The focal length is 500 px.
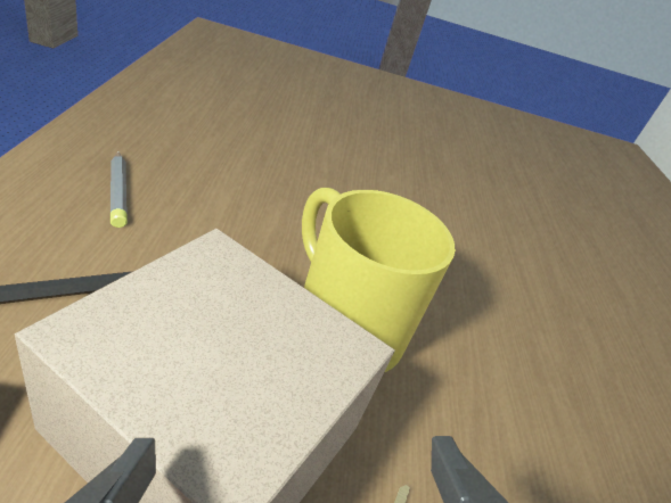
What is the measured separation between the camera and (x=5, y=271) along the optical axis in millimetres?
297

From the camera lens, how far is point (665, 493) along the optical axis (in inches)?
11.54

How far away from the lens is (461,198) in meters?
0.51

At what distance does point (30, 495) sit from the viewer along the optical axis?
0.695 ft

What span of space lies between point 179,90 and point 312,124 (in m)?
0.15

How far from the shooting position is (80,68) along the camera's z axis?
186.4 cm

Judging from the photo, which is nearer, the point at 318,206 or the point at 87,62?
the point at 318,206

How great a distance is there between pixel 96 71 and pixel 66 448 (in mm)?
2002

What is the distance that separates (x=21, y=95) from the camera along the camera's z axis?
1618 millimetres

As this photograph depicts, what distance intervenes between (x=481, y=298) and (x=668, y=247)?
0.29 meters

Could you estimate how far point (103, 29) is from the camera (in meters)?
2.22

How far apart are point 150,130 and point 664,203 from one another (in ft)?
2.05

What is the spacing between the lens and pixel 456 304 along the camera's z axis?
37.8 cm

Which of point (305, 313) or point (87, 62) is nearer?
point (305, 313)

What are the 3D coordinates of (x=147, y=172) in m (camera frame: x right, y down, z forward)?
(-0.156, -0.066, 0.410)

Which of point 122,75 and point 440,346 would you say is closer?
point 440,346

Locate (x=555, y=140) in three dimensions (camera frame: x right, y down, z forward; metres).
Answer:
(0.321, -0.162, 0.719)
